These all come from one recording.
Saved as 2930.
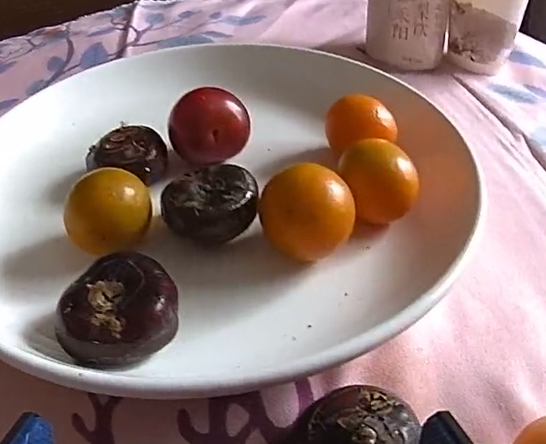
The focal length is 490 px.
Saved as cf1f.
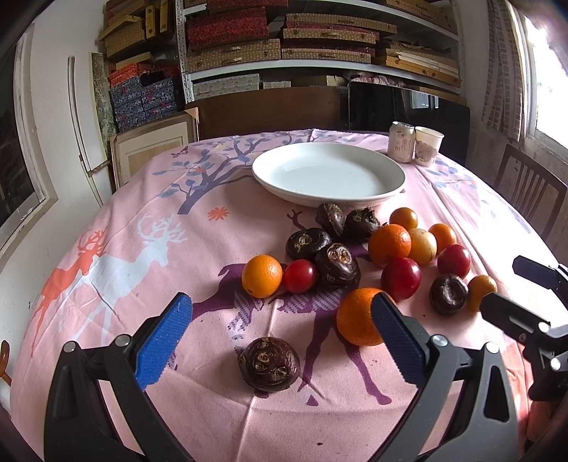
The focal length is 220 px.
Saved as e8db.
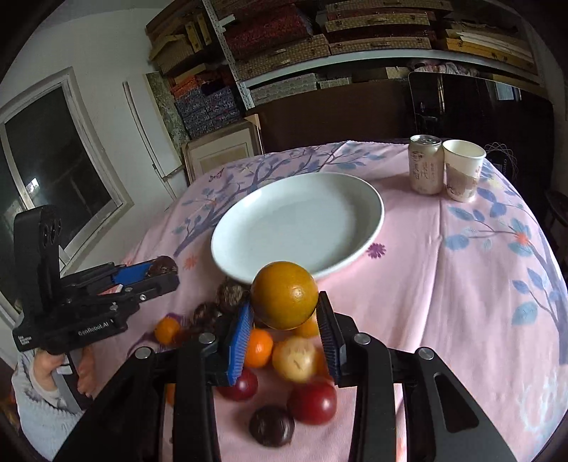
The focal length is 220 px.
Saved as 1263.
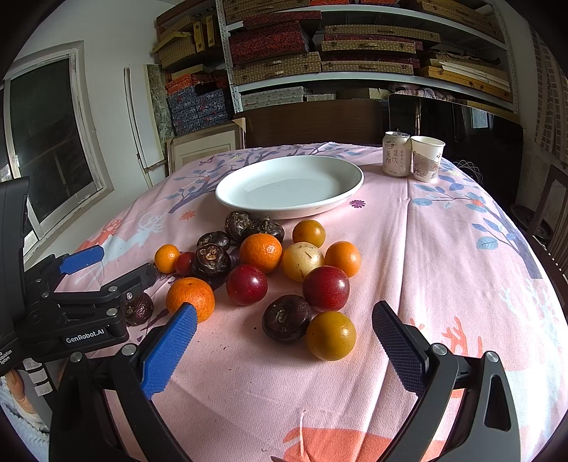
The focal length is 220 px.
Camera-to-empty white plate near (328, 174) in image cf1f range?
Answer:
37.4 centimetres
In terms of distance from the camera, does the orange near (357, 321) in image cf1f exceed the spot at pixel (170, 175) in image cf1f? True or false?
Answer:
false
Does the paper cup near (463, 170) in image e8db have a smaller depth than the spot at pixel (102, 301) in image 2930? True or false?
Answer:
false
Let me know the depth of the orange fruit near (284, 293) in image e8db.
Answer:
10.6 centimetres
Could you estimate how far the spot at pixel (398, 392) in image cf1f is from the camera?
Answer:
10.8 centimetres
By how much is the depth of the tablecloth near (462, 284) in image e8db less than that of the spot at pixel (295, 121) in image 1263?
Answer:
96.3 centimetres
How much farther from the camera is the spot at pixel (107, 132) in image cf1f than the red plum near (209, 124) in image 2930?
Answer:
78.7 centimetres
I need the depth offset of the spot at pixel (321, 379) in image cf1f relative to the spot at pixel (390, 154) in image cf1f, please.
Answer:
-32.0 centimetres
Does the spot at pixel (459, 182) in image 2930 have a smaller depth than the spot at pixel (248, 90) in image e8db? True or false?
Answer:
true
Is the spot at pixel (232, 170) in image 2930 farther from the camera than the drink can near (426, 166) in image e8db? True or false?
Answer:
false
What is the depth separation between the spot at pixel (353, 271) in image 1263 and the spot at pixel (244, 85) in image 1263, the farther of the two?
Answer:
88.8 centimetres
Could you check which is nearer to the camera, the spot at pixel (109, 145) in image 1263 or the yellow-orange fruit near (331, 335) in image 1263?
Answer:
the yellow-orange fruit near (331, 335) in image 1263
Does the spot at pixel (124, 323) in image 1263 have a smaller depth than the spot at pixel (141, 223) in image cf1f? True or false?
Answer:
true
